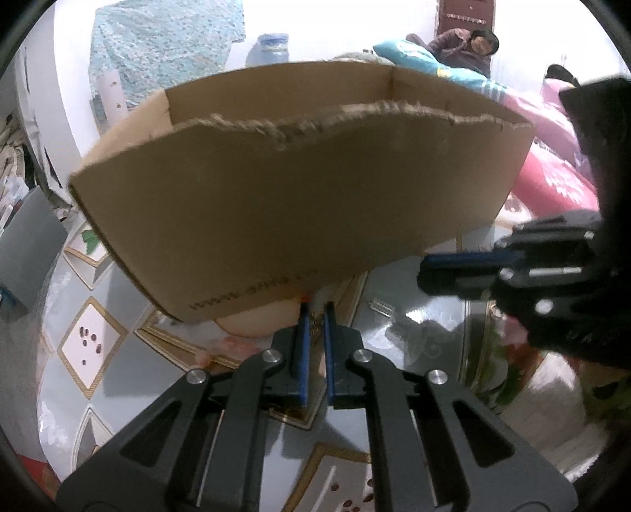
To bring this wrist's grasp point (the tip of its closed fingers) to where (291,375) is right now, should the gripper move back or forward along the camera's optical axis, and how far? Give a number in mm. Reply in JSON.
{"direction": "back", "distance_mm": 59}

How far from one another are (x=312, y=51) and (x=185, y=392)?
2359mm

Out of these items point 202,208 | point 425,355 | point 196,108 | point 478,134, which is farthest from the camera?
point 196,108

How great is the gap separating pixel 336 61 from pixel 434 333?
303 mm

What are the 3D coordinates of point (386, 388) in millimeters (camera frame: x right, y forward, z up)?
(21, 61, -41)

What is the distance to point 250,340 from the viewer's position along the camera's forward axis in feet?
0.422

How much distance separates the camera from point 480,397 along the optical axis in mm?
101

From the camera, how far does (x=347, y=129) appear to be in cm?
7.6

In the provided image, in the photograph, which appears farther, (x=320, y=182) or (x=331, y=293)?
(x=331, y=293)

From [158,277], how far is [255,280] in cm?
5.0

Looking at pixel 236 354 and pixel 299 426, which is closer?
pixel 299 426

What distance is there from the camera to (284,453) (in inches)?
3.44

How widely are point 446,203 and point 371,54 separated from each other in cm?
85.6

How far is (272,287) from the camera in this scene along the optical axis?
132mm

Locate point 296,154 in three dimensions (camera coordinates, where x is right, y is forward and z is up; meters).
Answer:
(-0.007, 0.077, 0.033)

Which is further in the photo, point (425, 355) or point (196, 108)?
point (196, 108)

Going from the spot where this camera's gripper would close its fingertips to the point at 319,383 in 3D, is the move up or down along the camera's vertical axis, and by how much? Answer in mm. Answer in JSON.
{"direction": "down", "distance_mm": 35}

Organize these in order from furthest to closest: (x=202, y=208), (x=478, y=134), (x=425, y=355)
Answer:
(x=425, y=355)
(x=478, y=134)
(x=202, y=208)

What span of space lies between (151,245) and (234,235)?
0.036 meters

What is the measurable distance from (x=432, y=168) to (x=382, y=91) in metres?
0.247

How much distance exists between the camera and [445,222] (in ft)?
0.507

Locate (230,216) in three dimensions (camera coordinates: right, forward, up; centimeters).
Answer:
(-3.3, 8.6, 1.3)

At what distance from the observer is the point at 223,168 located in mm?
70

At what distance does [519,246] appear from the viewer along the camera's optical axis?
0.099 meters

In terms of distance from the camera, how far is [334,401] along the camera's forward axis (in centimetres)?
6.6

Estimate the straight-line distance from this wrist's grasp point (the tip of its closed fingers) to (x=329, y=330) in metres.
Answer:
0.035

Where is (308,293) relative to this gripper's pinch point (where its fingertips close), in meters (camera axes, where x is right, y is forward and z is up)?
(-0.005, 0.020, 0.008)
